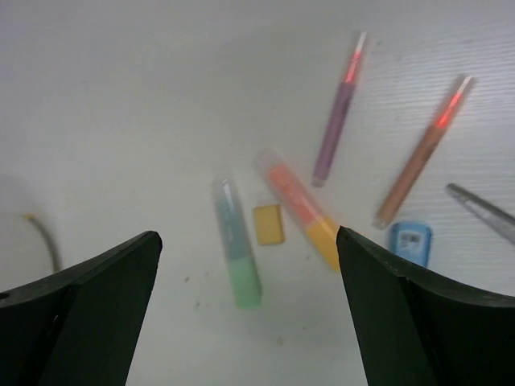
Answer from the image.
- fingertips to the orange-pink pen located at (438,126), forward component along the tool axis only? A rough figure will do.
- 10 centimetres
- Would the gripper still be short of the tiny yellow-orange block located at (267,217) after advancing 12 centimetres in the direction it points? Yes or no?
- no
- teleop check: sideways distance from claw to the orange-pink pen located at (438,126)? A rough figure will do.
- right by 13 centimetres
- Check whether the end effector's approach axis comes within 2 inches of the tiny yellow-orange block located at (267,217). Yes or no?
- no
